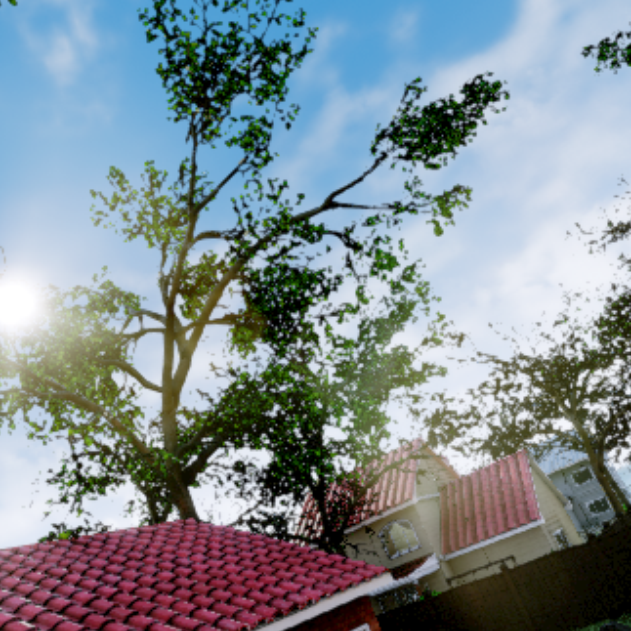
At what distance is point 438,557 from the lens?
3087 cm

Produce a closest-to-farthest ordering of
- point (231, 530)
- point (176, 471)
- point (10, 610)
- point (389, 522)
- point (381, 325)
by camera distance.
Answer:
point (10, 610), point (231, 530), point (381, 325), point (176, 471), point (389, 522)

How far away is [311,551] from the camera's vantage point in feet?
50.4

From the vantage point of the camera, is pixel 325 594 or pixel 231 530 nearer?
pixel 325 594

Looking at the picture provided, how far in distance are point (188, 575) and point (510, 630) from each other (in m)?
13.1

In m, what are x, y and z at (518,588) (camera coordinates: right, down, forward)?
(6.59, 9.08, 20.72)

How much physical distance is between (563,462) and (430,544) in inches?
1457

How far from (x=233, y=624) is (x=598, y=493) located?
59.4 metres

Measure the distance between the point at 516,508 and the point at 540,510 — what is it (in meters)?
1.23

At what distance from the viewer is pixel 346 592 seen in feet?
42.2

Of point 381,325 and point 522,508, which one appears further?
point 522,508

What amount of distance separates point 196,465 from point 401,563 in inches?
515

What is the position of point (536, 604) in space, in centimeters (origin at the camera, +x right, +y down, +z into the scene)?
(703, 942, 2036)

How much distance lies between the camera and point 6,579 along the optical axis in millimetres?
11017

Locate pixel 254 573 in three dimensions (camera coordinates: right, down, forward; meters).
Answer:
(-1.33, 5.49, 12.94)

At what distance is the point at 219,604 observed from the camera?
10880 mm

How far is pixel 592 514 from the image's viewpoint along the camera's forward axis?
6094 centimetres

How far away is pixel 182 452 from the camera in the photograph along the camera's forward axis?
76.6ft

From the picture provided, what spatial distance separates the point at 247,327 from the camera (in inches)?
1069

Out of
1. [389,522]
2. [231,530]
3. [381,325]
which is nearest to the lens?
[231,530]

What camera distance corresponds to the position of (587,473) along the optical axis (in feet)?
203

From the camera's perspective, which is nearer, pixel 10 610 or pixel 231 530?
pixel 10 610

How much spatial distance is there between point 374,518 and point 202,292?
1486 cm
